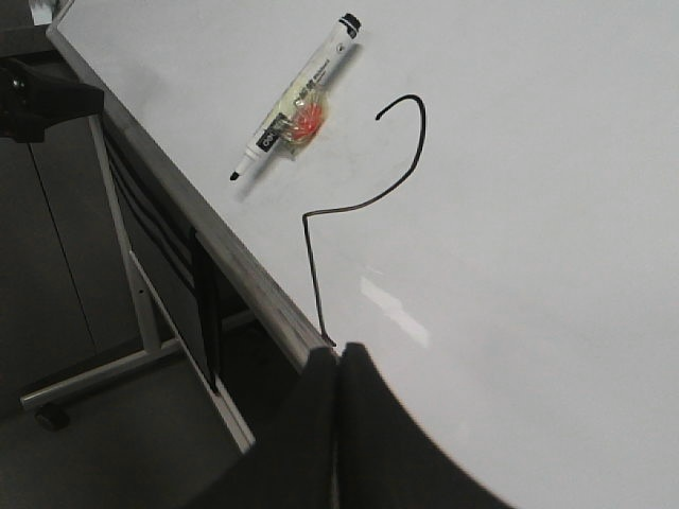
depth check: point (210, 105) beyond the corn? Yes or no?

I don't see any corn in this image.

Find the caster and give the pixel.

(51, 417)

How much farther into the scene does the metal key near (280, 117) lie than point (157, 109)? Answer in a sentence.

I can't find the metal key in this picture.

